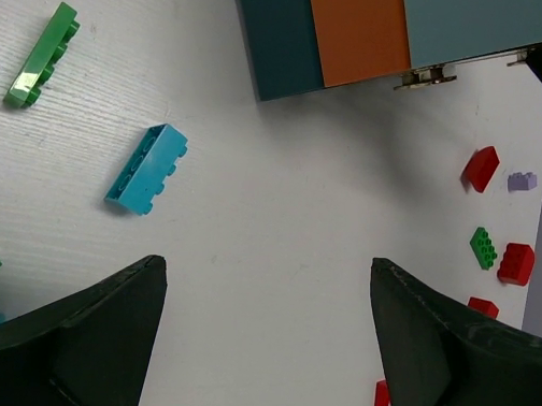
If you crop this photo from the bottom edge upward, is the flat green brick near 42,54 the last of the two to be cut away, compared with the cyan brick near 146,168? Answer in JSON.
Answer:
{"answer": "yes"}
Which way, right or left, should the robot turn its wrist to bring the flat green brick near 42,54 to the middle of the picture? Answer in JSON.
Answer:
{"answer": "left"}
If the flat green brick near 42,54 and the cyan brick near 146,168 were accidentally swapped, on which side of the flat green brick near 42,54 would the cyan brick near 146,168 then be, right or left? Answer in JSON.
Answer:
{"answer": "left"}
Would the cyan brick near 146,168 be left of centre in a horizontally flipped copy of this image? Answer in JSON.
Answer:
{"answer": "no"}
